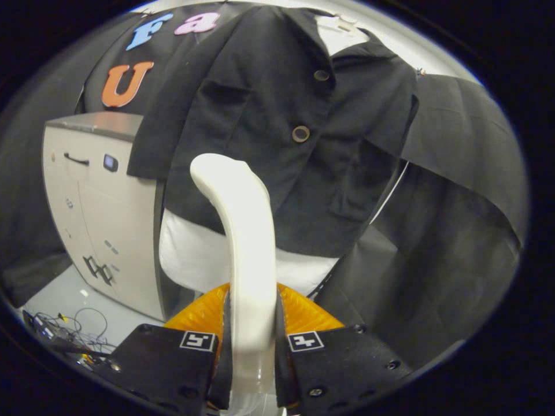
For my depth test, please say which of the white garment steamer @ (243, 231) and the pale grey cabinet @ (100, 214) is the farther object. Use a full sentence.
From the camera's viewpoint, the farther of the white garment steamer @ (243, 231) and the pale grey cabinet @ (100, 214) is the pale grey cabinet.
For my depth test, please say which of the white mannequin torso @ (193, 255) and the black buttoned shirt @ (287, 127) is the farther object. Use a full sentence.
From the camera's viewpoint, the farther of the white mannequin torso @ (193, 255) and the black buttoned shirt @ (287, 127) is the white mannequin torso.
For my depth test, please say which of point (393, 236) and point (154, 140) is the farther object. Use a full sentence.
From the camera's viewpoint, the farther of point (393, 236) and point (154, 140) is point (393, 236).
For my depth test, please say which of point (204, 266) and point (255, 89) is the farther object. Use a full sentence.
From the camera's viewpoint, the farther of point (204, 266) and point (255, 89) is point (204, 266).
For my depth test, please say which of point (234, 301) and point (163, 231) is the farther object. Use a full sentence.
From the camera's viewpoint, the farther of point (234, 301) and point (163, 231) is point (163, 231).
Need depth of point (333, 158) from the camera. Use a full sentence.
By my estimate, point (333, 158) is 10.6 inches from the camera.
